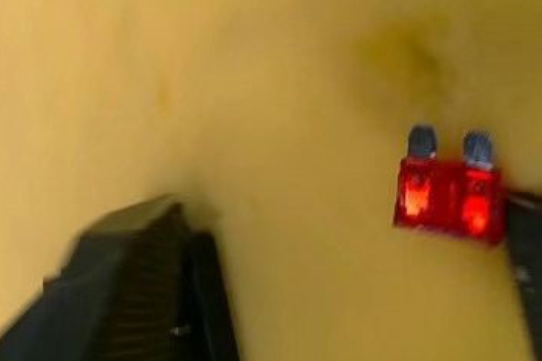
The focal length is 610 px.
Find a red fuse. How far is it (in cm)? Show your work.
Pixel: (450, 197)
Edge pixels: (398, 178), (504, 191)
Size in the image = √((504 − 398)² + (191 − 178)²) = 107 px
Physical size ≈ 1.6 cm
Depth = focal length × physical size ÷ size in the image = 610 × 1.6 ÷ 107 = 9.1 cm
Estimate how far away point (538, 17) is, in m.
0.08
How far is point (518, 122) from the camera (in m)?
0.09
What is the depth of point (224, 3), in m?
0.12
